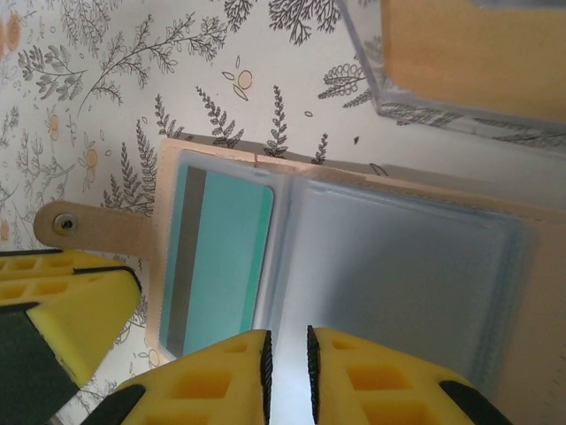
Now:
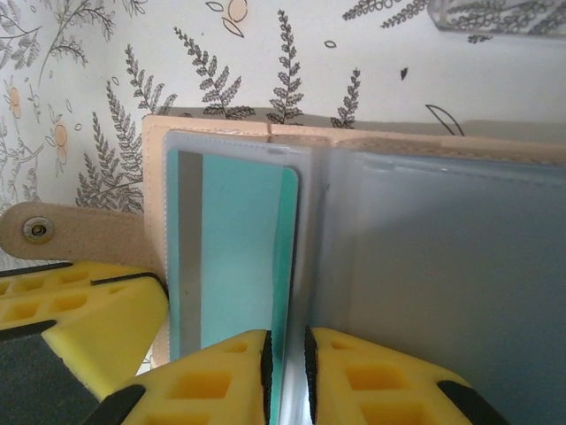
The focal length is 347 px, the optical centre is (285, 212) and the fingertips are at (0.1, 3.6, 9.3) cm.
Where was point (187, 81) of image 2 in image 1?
[202, 127]
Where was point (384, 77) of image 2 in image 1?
[343, 141]
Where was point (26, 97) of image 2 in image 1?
[64, 124]
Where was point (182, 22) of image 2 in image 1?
[203, 83]
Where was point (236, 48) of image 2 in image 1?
[241, 107]
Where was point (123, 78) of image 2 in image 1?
[151, 119]
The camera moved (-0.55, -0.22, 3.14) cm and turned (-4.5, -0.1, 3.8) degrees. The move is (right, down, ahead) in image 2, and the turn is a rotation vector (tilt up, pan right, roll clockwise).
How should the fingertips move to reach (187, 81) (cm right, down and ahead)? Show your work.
Same point in image 1: (202, 127)
Lens distortion: small
Corrected for the turn = (202, 127) rotated by (4.5, 0.1, -3.8) degrees = (194, 103)
Disparity in y = 103 - 81 = 22 px
Pixels from centre = 103 - 212 = -109 px
Depth = (focal length · move down - pixels from centre · move ahead) / disparity = (347 · (-0.22) - (-109) · 3.14) / 22 = (-76.34 - (-342.26)) / 22 = 265.92 / 22 = 12.1 cm
Right of the camera = (x - centre x) · depth / focal length = (187 - 285) · 12.1 / 347 = -3.4 cm
Down from the camera = (y - centre y) · depth / focal length = (81 - 212) · 12.1 / 347 = -4.6 cm
From the fingertips = (right, down, depth) - fingertips = (-3.4, -4.6, 12.1) - (0.1, 3.6, 9.3) = (-3.5, -8.2, 2.8) cm
Would the fingertips close on that exact spot? no
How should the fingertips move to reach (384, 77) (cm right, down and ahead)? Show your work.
Same point in image 1: (343, 141)
Lens distortion: small
Corrected for the turn = (343, 141) rotated by (4.5, 0.1, -3.8) degrees = (339, 108)
Disparity in x = 339 - 384 = -45 px
Pixels from centre = 339 - 285 = 54 px
Depth = (focal length · move right - pixels from centre · move ahead) / disparity = (347 · (-0.55) - 54 · 3.14) / (-45) = (-190.85 - 169.56) / (-45) = -360.41 / (-45) = 8.0 cm
Right of the camera = (x - centre x) · depth / focal length = (384 - 285) · 8.0 / 347 = 2.3 cm
Down from the camera = (y - centre y) · depth / focal length = (77 - 212) · 8.0 / 347 = -3.1 cm
From the fingertips = (right, down, depth) - fingertips = (2.3, -3.1, 8.0) - (0.1, 3.6, 9.3) = (2.2, -6.7, -1.3) cm
Would the fingertips close on that exact spot? no
